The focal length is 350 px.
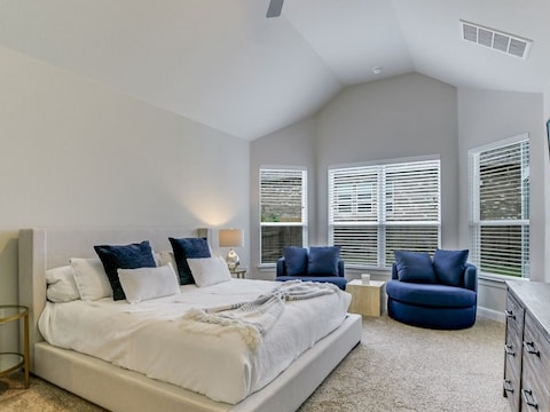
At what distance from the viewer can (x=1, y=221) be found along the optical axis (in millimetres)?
2870

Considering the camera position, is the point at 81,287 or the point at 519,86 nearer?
the point at 81,287

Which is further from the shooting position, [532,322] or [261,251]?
[261,251]

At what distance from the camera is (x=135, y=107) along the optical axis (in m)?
4.07

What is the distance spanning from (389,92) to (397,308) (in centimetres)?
351

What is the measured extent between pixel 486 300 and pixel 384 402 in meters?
3.13

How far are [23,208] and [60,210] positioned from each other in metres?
0.33

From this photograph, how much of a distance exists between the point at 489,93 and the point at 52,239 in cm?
547

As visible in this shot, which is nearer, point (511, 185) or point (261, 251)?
point (511, 185)

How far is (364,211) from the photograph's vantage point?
608 cm

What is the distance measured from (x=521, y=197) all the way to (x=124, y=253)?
466cm

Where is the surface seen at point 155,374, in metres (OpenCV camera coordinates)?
(-0.75, 1.05, 2.09)

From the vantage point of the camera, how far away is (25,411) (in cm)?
229

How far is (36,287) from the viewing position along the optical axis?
2.80m

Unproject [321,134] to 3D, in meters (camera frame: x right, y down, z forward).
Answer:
(0.84, -1.30, 6.41)

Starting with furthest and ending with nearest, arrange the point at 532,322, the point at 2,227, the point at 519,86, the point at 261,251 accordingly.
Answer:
the point at 261,251, the point at 519,86, the point at 2,227, the point at 532,322

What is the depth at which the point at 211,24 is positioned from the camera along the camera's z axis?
3.60 meters

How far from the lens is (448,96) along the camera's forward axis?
5386 mm

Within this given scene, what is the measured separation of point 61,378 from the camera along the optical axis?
2.54 metres

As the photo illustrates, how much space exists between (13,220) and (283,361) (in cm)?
260

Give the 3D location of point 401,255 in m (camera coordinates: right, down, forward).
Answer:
(1.81, 0.72, 4.98)

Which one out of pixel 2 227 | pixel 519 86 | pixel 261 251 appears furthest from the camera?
pixel 261 251

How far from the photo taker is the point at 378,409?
7.79 feet
